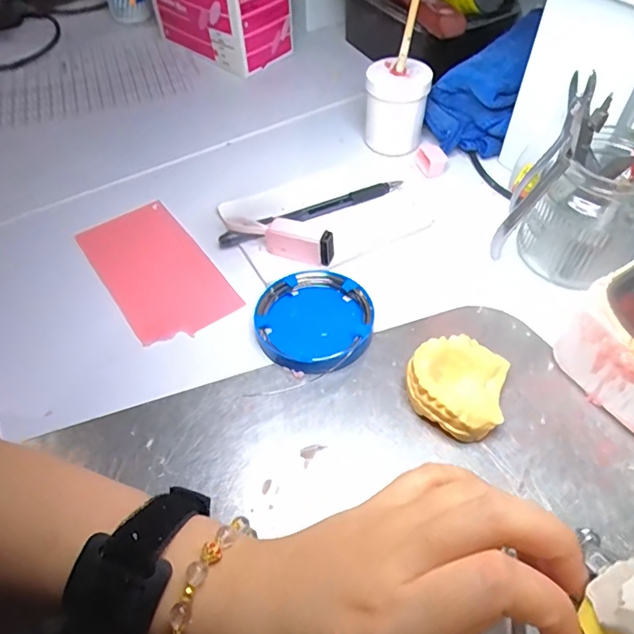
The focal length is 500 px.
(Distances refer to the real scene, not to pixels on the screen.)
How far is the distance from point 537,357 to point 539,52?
0.789ft

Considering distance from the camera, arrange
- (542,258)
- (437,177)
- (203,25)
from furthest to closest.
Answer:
1. (203,25)
2. (437,177)
3. (542,258)

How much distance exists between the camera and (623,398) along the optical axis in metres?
0.285

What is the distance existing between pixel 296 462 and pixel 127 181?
12.62 inches

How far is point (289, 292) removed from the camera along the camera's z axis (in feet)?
1.184

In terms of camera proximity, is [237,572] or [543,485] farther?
[543,485]

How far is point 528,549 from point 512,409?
0.152 m

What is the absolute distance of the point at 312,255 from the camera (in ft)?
1.220

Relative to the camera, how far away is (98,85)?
0.586 m

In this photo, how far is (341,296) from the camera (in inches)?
14.33

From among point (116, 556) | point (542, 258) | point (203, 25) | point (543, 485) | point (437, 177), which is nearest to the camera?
point (116, 556)

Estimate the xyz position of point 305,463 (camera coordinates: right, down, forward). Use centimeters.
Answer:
(-0.7, 8.3, 28.4)

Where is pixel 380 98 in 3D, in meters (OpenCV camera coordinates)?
(0.054, -0.185, 0.427)

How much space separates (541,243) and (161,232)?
1.049ft

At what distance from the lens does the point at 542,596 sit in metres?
0.143

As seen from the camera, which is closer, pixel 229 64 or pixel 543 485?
pixel 543 485

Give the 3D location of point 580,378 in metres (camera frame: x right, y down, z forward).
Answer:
(0.160, 0.038, 0.306)

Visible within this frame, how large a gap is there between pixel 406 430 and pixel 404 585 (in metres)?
0.142

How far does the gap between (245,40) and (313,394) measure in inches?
16.88

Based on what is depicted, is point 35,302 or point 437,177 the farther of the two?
point 35,302

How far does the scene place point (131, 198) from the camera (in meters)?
0.481

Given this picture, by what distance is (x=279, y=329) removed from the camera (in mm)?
344

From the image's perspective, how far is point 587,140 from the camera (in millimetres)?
300
